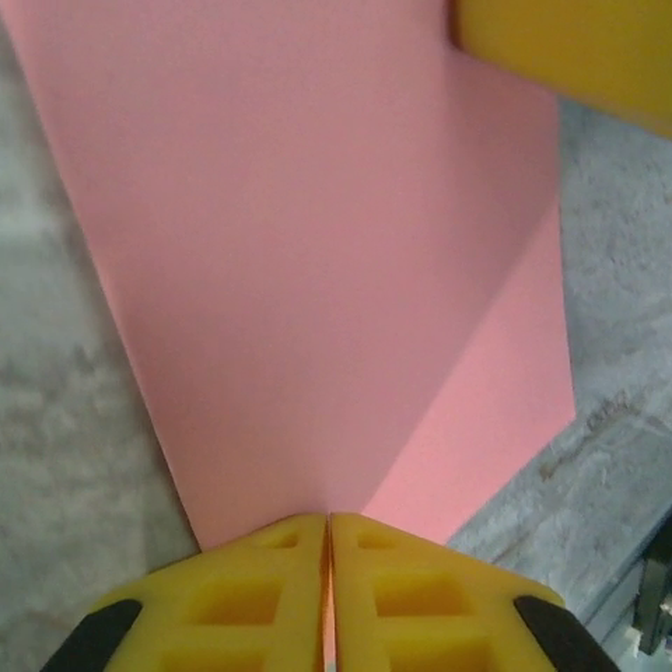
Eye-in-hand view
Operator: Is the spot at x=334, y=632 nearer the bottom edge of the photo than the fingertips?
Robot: Yes
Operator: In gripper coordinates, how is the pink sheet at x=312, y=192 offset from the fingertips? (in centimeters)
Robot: Left by 0.2 cm, up by 5.7 cm, forward by 0.6 cm
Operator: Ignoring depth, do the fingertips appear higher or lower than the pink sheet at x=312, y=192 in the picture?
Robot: Lower
